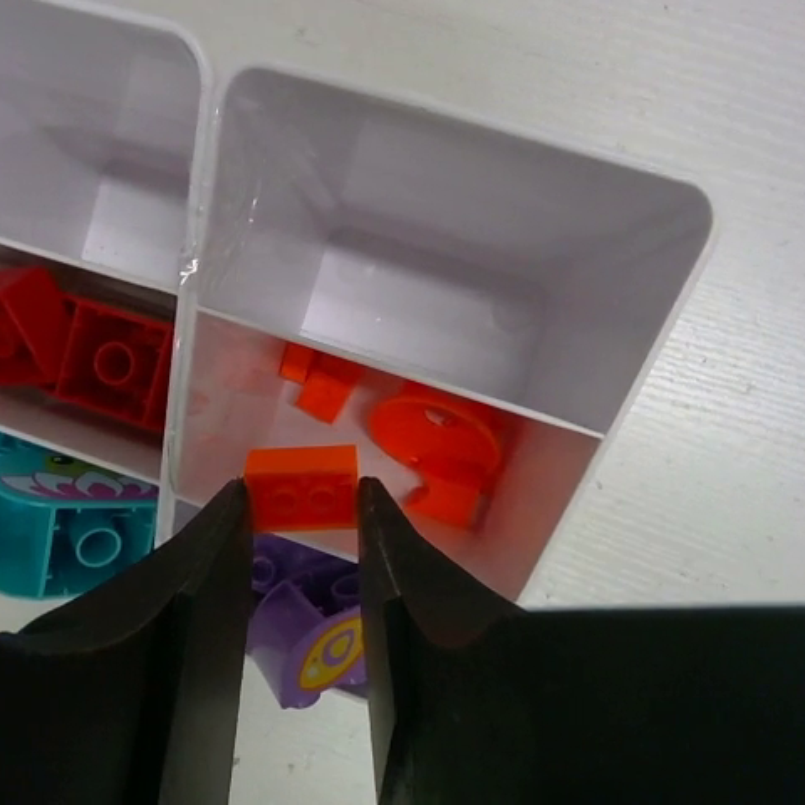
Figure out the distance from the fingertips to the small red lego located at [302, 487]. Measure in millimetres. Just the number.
7
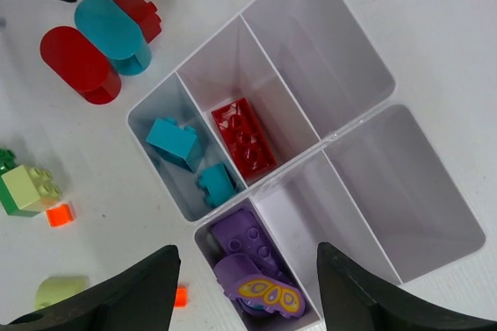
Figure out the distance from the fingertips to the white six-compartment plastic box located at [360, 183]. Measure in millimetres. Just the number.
173
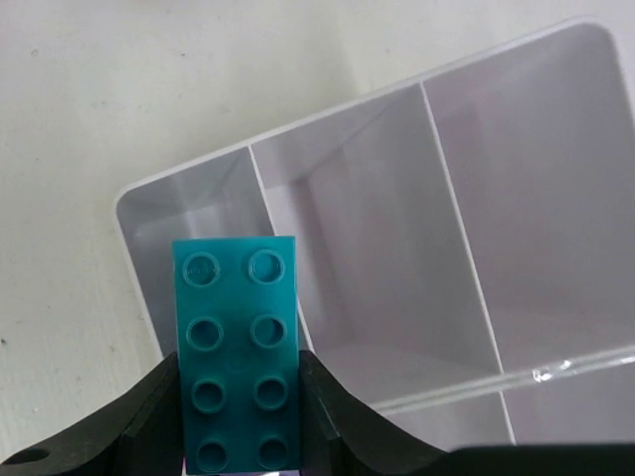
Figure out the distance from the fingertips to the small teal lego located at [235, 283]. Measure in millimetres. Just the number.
35
